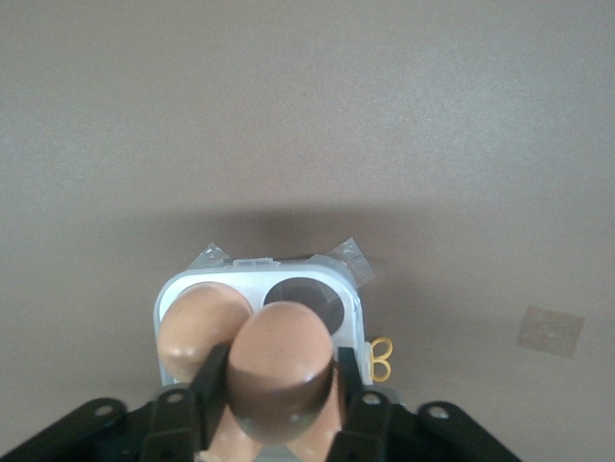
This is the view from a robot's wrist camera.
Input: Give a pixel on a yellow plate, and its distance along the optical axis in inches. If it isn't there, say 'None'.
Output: None
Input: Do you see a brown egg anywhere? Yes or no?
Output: Yes.
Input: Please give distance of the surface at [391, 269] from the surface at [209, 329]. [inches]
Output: 4.0
